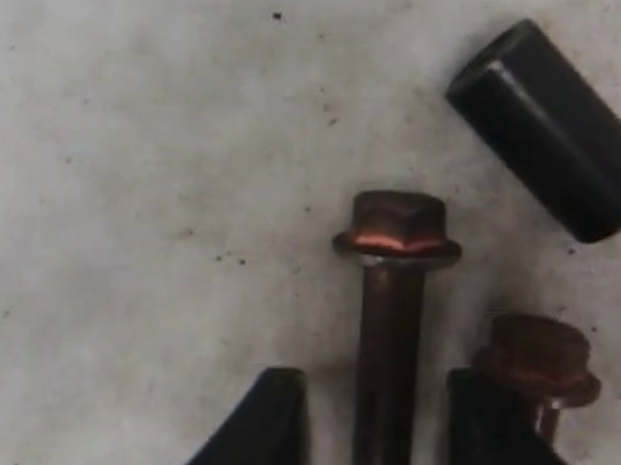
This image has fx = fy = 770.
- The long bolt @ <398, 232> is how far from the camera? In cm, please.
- 11.4 cm or so.
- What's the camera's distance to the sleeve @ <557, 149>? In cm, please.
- Depth: 11.4 cm.
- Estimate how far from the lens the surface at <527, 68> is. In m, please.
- That's 0.112 m.
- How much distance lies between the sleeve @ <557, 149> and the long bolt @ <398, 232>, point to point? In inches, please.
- ~1.1 in
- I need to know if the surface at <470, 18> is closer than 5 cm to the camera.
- No
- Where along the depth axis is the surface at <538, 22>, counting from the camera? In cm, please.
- The depth is 12.6 cm.
